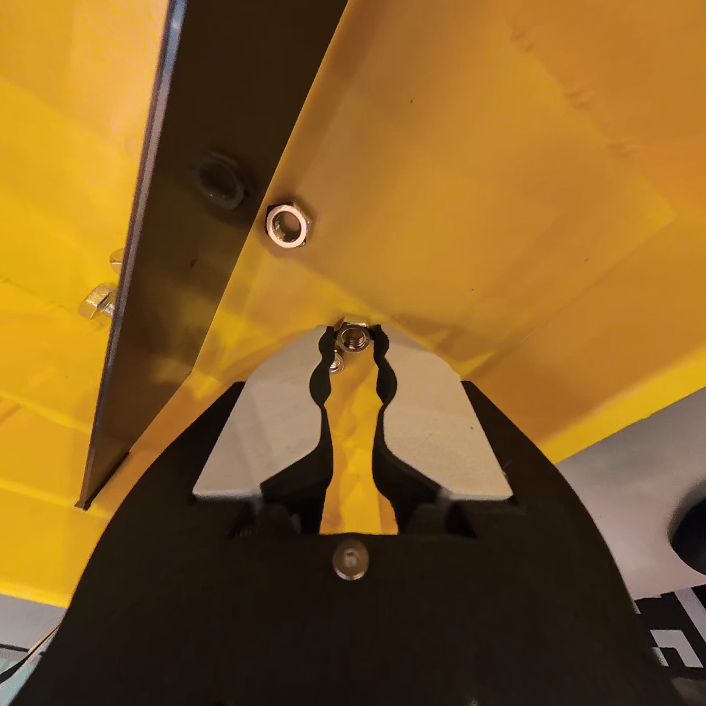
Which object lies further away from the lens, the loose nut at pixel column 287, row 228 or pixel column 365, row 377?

Pixel column 365, row 377, I'd say.

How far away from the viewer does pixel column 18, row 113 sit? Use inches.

About 4.1 in.

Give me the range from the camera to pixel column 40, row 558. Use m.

Close to 0.096 m.

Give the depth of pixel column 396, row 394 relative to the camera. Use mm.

87 mm or so.

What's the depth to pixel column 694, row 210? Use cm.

10.1 cm or so.

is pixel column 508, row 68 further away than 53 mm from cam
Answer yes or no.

Yes

